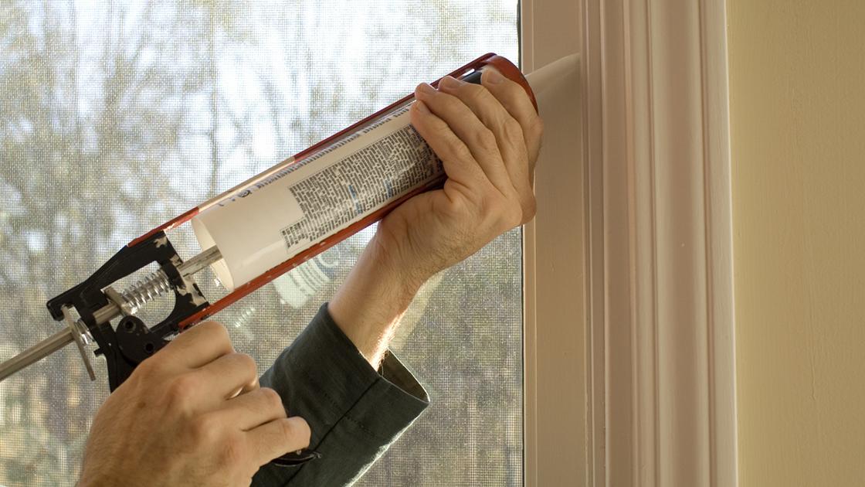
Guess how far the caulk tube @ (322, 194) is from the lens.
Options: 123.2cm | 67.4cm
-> 67.4cm
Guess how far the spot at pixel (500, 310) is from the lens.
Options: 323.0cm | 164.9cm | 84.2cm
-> 84.2cm
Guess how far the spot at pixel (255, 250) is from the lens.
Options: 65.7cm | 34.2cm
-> 65.7cm
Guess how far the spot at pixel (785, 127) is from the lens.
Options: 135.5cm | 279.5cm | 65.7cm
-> 65.7cm
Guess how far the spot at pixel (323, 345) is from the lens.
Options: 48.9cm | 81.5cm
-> 81.5cm
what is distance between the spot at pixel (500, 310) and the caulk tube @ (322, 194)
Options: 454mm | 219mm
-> 219mm
